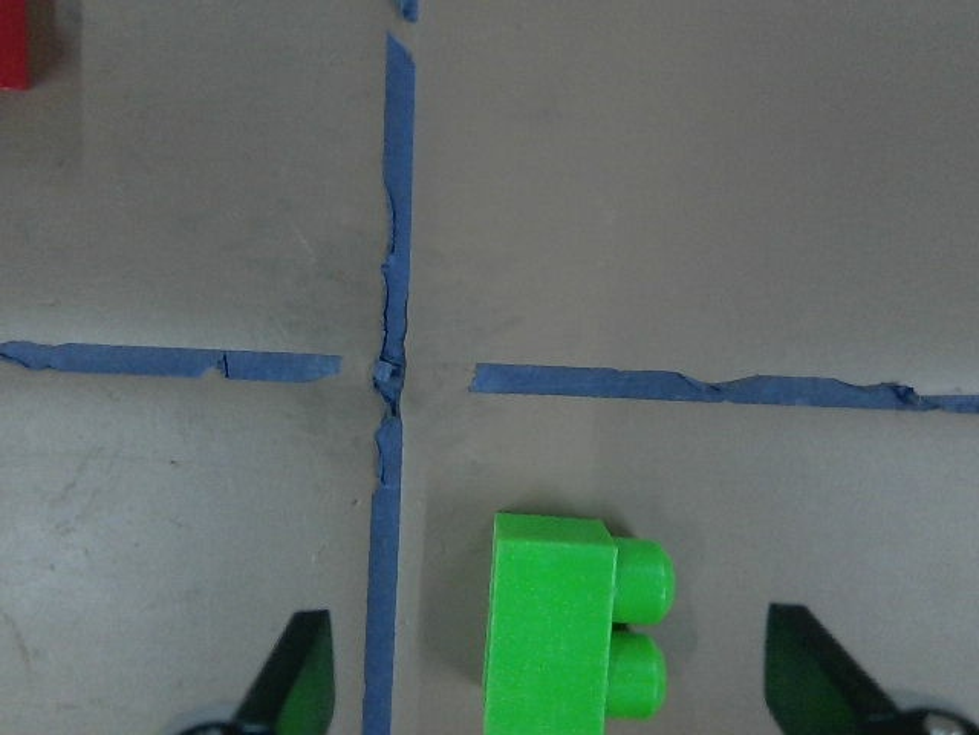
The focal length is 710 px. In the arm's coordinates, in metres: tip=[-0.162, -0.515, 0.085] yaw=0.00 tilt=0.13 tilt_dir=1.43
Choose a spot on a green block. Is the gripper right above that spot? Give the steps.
Green block: pixel (562, 672)
Going straight down, the gripper lands at: (529, 559)
Error right in the picture ≈ 0.010 m
Error up in the picture ≈ -0.035 m
Picture right, in the arm's axes = (cos(yaw), sin(yaw)) = (cos(0.00), sin(0.00)) = (1.000, 0.000)
Picture up, in the arm's axes = (-sin(yaw), cos(yaw)) = (0.000, 1.000)
Move = error right × picture right + error up × picture up = 0.010 × (1.000, 0.000) + (-0.035) × (0.000, 1.000) = (0.010, -0.035) m
New position = tip + move = (-0.162, -0.515) + (0.010, -0.035) = (-0.152, -0.550) m
Length of the move = √(0.010² + (-0.035)²) = 0.036 m
Lined up (within 0.02 m)? 0.036 ≥ 0.02, so no
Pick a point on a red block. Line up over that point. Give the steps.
Red block: pixel (16, 77)
Going straight down, the gripper lands at: (529, 559)
Error right in the picture ≈ -0.164 m
Error up in the picture ≈ 0.159 m
Picture right, in the arm's axes = (cos(yaw), sin(yaw)) = (cos(0.00), sin(0.00)) = (1.000, 0.000)
Picture up, in the arm's axes = (-sin(yaw), cos(yaw)) = (0.000, 1.000)
Move = error right × picture right + error up × picture up = -0.164 × (1.000, 0.000) + 0.159 × (0.000, 1.000) = (-0.164, 0.159) m
New position = tip + move = (-0.162, -0.515) + (-0.164, 0.159) = (-0.326, -0.356) m
Length of the move = √((-0.164)² + 0.159²) = 0.228 m
Lined up to begin with (within 0.02 m)? 0.228 ≥ 0.02, so no
